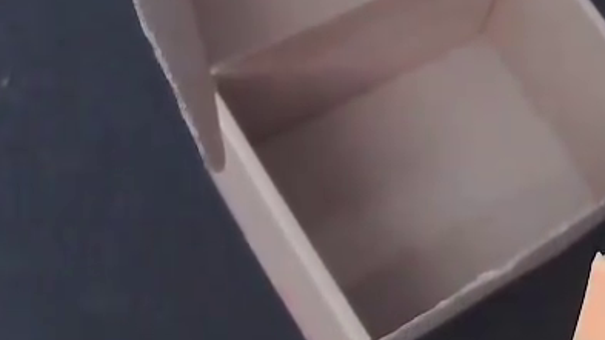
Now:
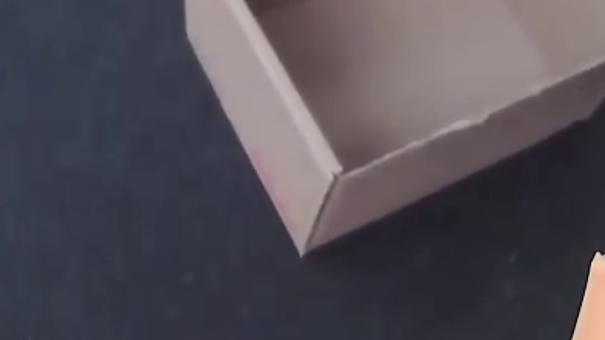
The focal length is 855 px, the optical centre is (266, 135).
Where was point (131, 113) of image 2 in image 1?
[152, 254]
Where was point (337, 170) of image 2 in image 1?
[366, 339]
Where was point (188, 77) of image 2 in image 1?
[207, 212]
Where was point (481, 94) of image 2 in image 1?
[507, 202]
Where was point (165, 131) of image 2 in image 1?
[188, 271]
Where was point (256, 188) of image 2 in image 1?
[284, 324]
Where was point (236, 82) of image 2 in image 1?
[256, 231]
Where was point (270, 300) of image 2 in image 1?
out of view
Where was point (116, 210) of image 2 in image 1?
out of view
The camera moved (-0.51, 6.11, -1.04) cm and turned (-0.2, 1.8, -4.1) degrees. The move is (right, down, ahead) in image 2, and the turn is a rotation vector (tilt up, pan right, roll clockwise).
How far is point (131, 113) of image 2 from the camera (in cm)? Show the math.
Same point in image 1: (152, 254)
Lens distortion: small
Without the rotation = (152, 254) rotated by (0.2, -1.8, 4.1) degrees = (116, 242)
Parallax in y = 242 - 113 = 129 px
Pixels from centre = 242 - 135 = 107 px
Depth = (focal length × move down - pixels from centre × move ahead) / parallax = (855 × 6.11 - 107 × (-1.04)) / 129 = (5224.05 - (-111.28)) / 129 = 5335.33 / 129 = 41.4 cm
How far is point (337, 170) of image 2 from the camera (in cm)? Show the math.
Same point in image 1: (366, 339)
Lens distortion: too large to triangulate
Depth by eye ≈ 29.7 cm
